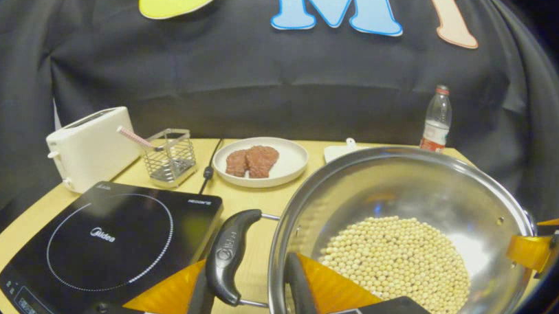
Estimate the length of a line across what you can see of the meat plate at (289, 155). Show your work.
True size ≈ 21.5 cm
Opposite edges: (212, 162), (307, 162)
Size in the image = 307 - 212 = 95 px
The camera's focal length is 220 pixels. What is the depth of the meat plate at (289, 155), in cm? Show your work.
Distance = focal length * true size / size in the image = 220 * 21.5 / 95 = 49.8 cm
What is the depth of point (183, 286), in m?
0.094
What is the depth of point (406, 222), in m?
0.202
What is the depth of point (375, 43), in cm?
42.0
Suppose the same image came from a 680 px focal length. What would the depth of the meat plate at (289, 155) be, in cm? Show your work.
Distance = focal length * true size / size in the image = 680 * 21.5 / 95 = 153.9 cm
